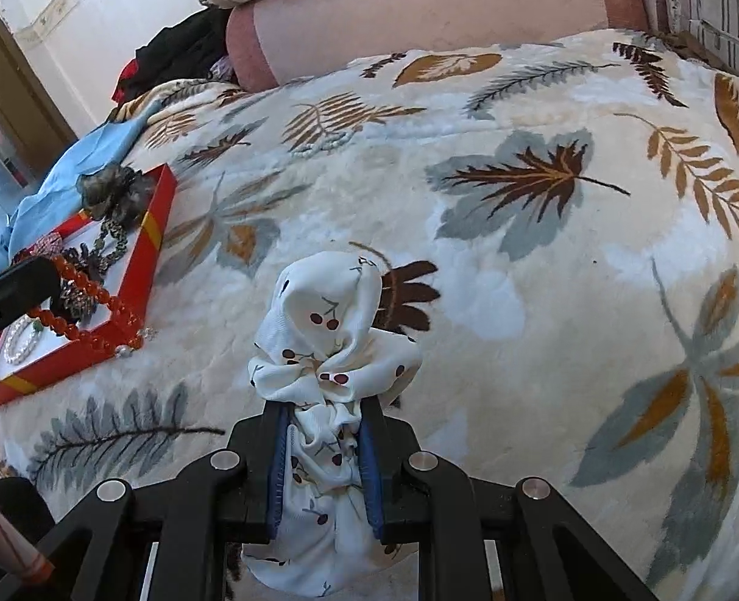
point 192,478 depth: 2.5 inches
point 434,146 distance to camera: 11.6 inches
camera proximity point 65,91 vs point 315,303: Point 315,303
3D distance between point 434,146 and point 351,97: 7.1 inches
